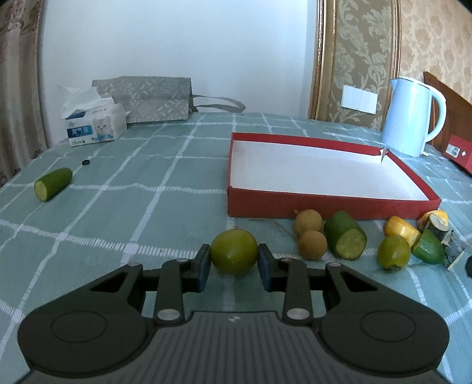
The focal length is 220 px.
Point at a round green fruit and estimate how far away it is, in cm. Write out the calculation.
Pixel: (233, 250)
Edge pixels: (234, 228), (234, 274)
Size in the image = 274 - 228 = 46 px
Real size: about 3.0 cm
Distance = focal length * real size / size in the image = 220 * 3.0 / 46 = 14.3 cm
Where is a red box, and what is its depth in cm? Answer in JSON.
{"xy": [277, 175], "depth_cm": 30.8}
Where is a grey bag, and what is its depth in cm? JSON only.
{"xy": [150, 97], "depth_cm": 50.8}
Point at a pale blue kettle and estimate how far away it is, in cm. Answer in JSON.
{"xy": [405, 133], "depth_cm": 48.3}
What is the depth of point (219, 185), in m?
0.283
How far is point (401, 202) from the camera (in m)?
0.211
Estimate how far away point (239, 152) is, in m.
0.368
